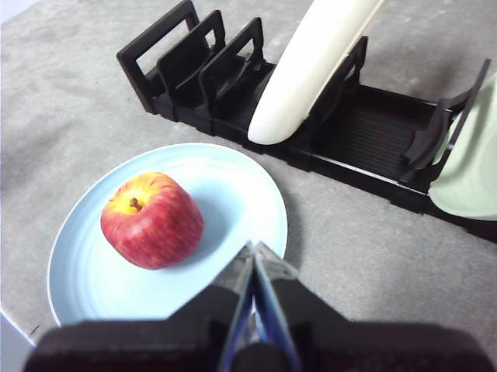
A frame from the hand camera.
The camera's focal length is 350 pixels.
For a two-finger grasp, how wide is the apple? [m] -> I'd say 0.074 m.
Please give distance of the blue plate located at 94,284 from the apple located at 151,221. [m] -> It's about 0.097 m.
